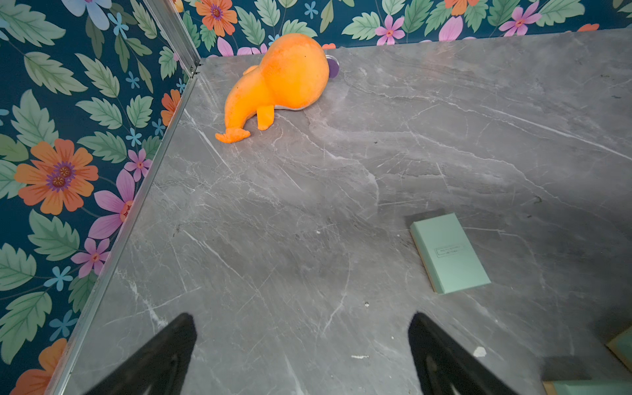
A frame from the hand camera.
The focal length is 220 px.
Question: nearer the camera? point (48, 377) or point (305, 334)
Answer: point (305, 334)

